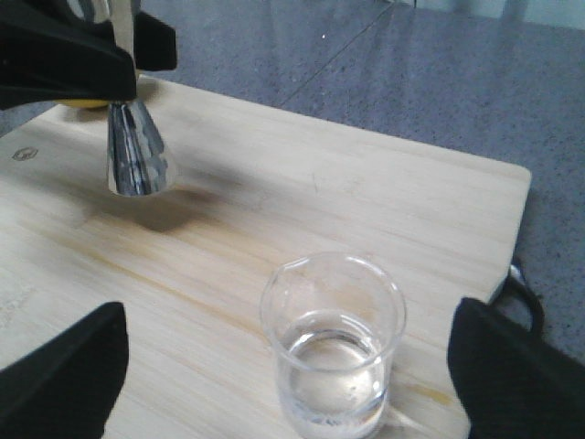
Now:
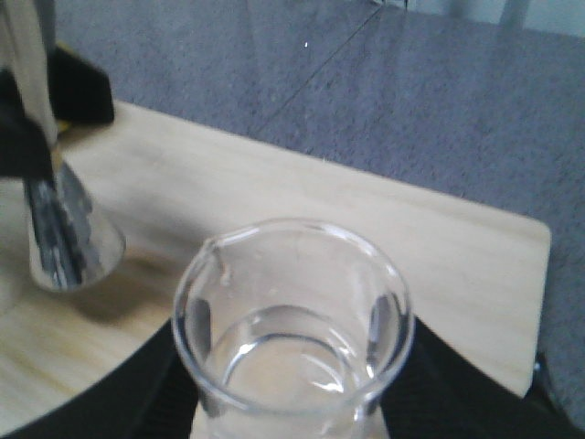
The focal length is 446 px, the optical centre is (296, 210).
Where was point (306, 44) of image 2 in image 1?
[324, 36]
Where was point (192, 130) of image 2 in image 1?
[225, 100]
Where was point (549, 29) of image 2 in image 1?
[546, 23]
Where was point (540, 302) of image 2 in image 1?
[518, 221]
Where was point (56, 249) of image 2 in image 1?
[129, 162]
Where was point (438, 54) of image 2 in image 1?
[443, 44]
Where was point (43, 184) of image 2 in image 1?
[123, 109]
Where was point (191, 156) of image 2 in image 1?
[225, 119]
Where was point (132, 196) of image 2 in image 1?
[178, 147]
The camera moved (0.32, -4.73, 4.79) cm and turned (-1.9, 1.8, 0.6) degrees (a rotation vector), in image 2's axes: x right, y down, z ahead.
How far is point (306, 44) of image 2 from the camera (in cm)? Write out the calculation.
In image 1: (324, 36)
Lens distortion: small
Corrected for the turn = (324, 36) rotated by (1.9, -1.8, -0.6) degrees = (308, 19)
Parallax in y = 19 − 44 = -25 px
Pixels from centre = 19 − 210 = -191 px
Depth = (focal length × move down − pixels from centre × move ahead) ÷ parallax = (446 × (-4.73) − (-191) × 4.79) ÷ (-25) = (-2109.58 − (-914.89)) ÷ (-25) = -1194.69 ÷ (-25) = 47.8 cm
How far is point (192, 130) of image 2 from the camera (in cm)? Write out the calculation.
In image 1: (225, 100)
Lens distortion: small
Corrected for the turn = (225, 100) rotated by (1.9, -1.8, -0.6) degrees = (209, 84)
Parallax in y = 84 − 130 = -46 px
Pixels from centre = 84 − 210 = -126 px
Depth = (focal length × move down − pixels from centre × move ahead) ÷ parallax = (446 × (-4.73) − (-126) × 4.79) ÷ (-46) = (-2109.58 − (-603.54)) ÷ (-46) = -1506.04 ÷ (-46) = 32.7 cm
